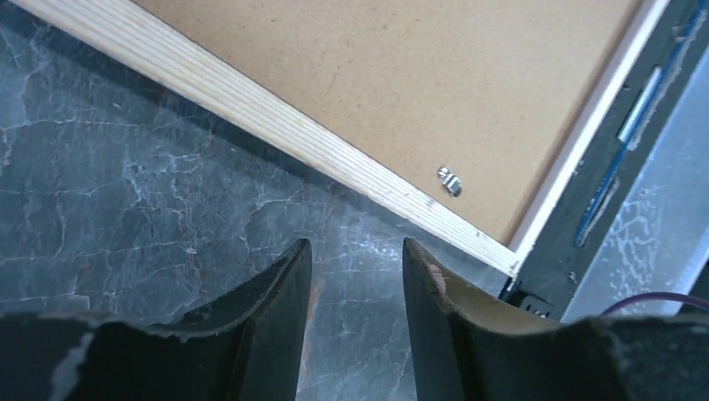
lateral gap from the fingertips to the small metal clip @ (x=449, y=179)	5.0cm to the right
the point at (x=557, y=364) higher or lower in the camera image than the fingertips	lower
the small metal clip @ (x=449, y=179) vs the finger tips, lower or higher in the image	higher
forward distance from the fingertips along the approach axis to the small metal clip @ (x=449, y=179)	5.1cm
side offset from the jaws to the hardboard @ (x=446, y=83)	4.4cm to the right
